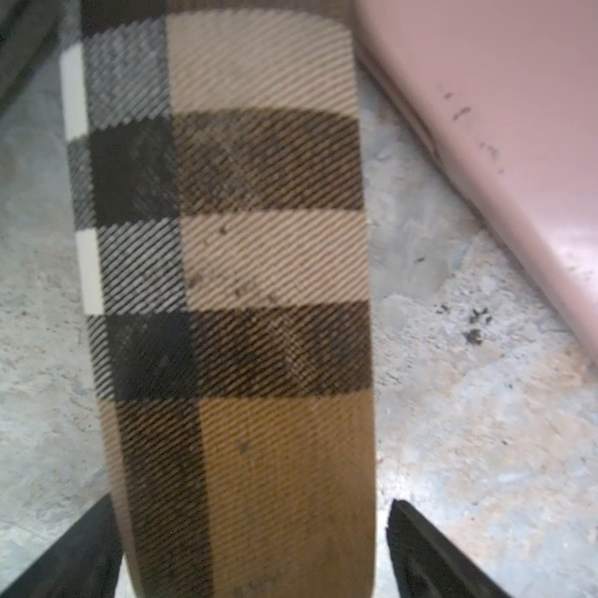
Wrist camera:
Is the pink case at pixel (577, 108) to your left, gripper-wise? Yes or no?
no

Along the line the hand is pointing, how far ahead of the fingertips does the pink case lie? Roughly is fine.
Approx. 31 mm.

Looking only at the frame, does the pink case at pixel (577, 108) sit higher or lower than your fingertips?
The pink case at pixel (577, 108) is higher in the frame.

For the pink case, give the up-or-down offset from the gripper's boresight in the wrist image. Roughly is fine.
Should be 93 mm up.

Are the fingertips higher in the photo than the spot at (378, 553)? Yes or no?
Yes.

